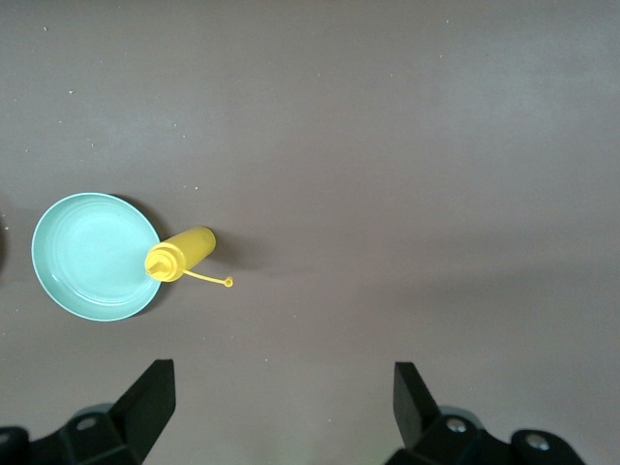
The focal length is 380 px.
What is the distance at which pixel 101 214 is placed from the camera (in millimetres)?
562

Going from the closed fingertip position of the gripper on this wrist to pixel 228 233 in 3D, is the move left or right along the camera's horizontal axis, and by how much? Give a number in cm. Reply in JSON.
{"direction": "left", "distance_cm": 11.7}

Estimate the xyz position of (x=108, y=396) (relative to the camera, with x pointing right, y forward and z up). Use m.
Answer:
(-0.343, 0.623, -0.273)

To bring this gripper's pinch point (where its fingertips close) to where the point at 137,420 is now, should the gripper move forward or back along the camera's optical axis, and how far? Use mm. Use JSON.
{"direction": "back", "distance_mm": 46}

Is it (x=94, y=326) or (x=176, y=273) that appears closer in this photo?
(x=176, y=273)

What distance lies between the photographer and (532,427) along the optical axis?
0.620 m

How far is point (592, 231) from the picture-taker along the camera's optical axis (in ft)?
1.841

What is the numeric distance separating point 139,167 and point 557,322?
27.12 inches

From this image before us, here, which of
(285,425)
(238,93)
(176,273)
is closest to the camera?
(176,273)

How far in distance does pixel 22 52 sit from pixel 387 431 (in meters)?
0.805

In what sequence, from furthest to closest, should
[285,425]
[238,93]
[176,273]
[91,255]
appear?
1. [285,425]
2. [91,255]
3. [238,93]
4. [176,273]

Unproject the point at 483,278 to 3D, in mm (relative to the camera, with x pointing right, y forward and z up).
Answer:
(265, 577, -69)

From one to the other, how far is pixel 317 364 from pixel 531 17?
596 millimetres

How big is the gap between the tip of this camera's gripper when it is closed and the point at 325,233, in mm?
409

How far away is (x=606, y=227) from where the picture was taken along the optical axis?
1.836 ft

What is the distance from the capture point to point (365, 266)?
0.576 m

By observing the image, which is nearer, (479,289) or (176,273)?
(176,273)

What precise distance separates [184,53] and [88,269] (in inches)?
14.02

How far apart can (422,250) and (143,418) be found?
0.502m

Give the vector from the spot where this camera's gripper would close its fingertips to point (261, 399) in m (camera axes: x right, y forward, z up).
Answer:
(-0.074, 0.456, -0.215)

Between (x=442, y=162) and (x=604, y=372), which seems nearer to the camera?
(x=442, y=162)

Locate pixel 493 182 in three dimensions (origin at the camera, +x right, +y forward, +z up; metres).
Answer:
(0.268, 0.551, 0.076)

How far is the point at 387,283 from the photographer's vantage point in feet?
1.903

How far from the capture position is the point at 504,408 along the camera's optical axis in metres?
0.615

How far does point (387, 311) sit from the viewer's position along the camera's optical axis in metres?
0.588

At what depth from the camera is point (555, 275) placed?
574mm

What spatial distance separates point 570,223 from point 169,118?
2.020 ft
